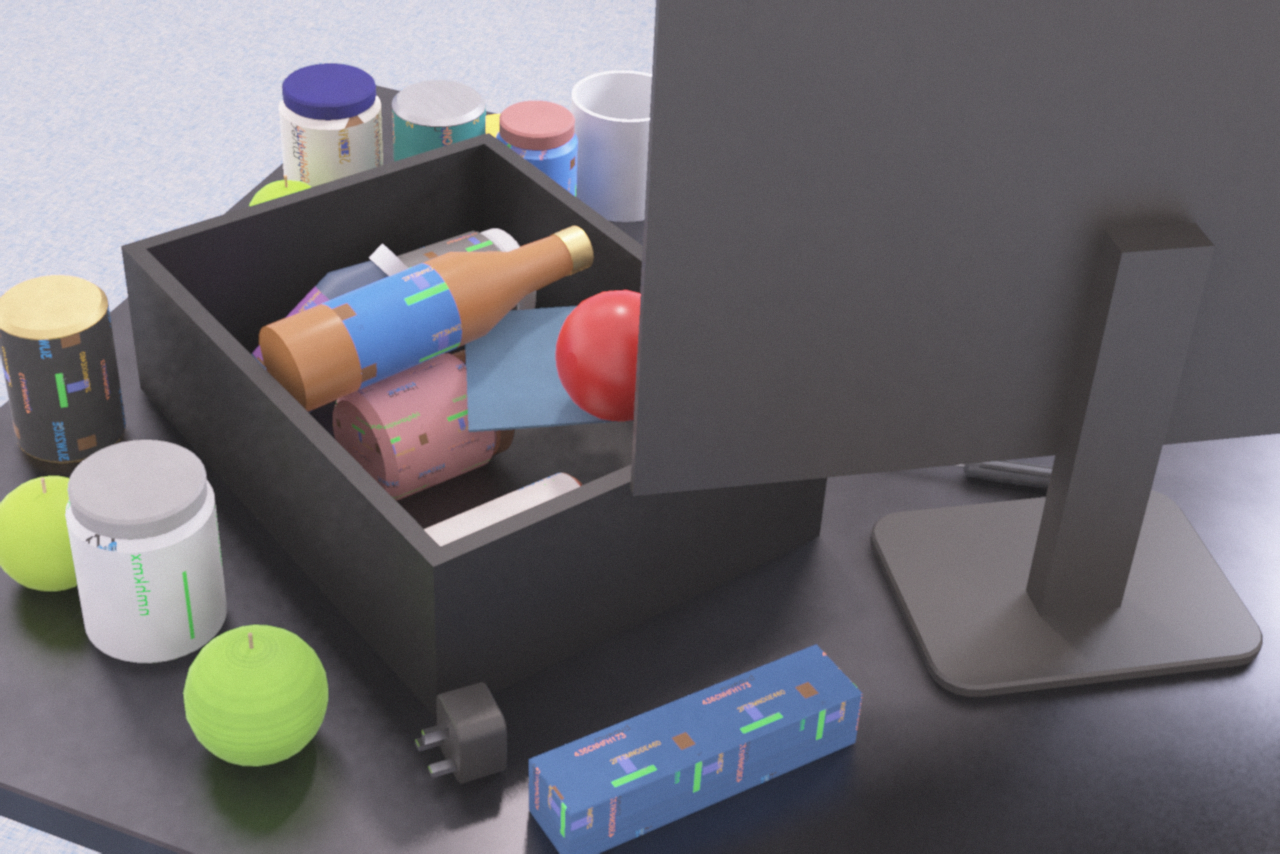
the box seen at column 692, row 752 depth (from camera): 42 inches
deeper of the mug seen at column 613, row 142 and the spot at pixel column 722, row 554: the mug seen at column 613, row 142
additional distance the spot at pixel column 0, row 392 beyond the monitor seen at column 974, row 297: 69 inches
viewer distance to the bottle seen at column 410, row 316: 49 inches
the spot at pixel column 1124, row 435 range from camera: 45 inches
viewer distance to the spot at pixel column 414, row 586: 43 inches
